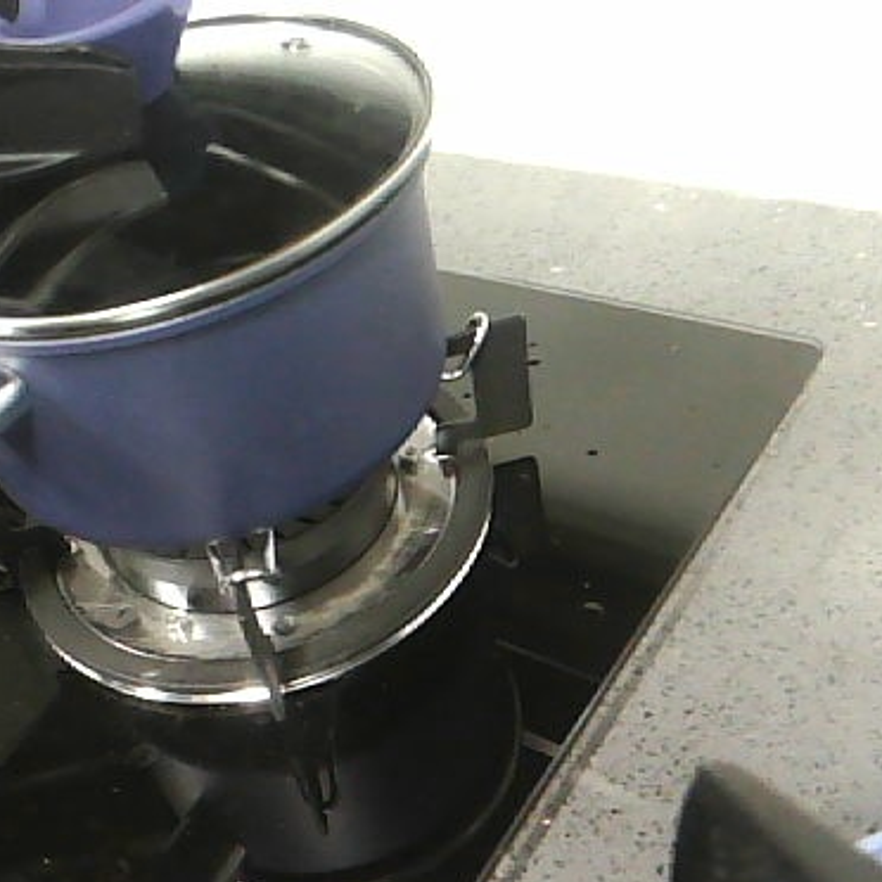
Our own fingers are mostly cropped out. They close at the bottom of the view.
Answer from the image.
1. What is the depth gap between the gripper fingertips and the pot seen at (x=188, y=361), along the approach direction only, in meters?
0.185 meters
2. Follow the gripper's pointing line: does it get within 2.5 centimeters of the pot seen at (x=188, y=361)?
no
